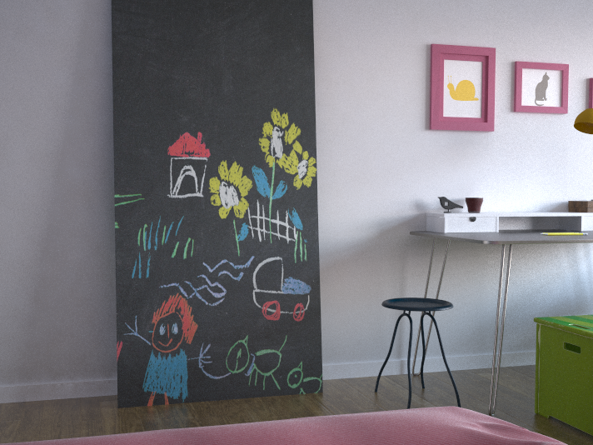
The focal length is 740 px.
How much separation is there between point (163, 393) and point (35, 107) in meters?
1.40

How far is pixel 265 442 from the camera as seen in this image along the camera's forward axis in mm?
1424

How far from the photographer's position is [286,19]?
11.7ft

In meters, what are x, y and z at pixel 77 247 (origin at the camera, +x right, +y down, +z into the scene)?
(-1.01, 0.12, 3.38)

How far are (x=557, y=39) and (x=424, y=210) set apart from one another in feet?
4.01

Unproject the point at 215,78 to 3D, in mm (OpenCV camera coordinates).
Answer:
(-379, -670, 3448)

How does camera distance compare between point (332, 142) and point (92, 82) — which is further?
point (332, 142)

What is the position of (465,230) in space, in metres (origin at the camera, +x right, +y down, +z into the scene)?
(0.85, 0.04, 3.73)

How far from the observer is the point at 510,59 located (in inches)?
157

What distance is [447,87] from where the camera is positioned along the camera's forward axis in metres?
3.89

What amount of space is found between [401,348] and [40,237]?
1.89 meters

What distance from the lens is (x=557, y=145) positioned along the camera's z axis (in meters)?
4.10

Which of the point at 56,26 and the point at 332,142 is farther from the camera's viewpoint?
the point at 332,142

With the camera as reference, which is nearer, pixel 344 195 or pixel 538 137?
pixel 344 195

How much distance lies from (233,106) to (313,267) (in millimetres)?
850

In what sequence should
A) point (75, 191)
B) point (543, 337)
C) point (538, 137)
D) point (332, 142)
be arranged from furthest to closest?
1. point (538, 137)
2. point (332, 142)
3. point (75, 191)
4. point (543, 337)

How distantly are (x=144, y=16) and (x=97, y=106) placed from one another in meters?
0.46

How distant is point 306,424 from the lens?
1571 millimetres

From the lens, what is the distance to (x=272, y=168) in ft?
11.5

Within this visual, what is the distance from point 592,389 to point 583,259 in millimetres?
1485

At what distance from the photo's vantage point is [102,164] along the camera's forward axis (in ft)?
11.1

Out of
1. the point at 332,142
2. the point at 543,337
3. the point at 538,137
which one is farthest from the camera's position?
the point at 538,137

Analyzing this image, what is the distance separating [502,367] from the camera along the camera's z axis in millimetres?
4048
